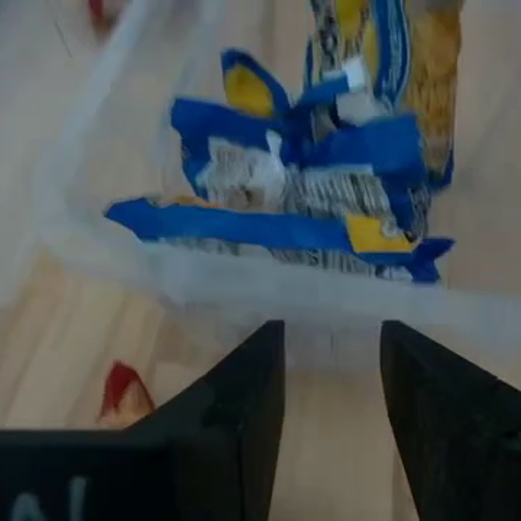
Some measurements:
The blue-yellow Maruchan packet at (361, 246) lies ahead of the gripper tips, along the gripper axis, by four centimetres.
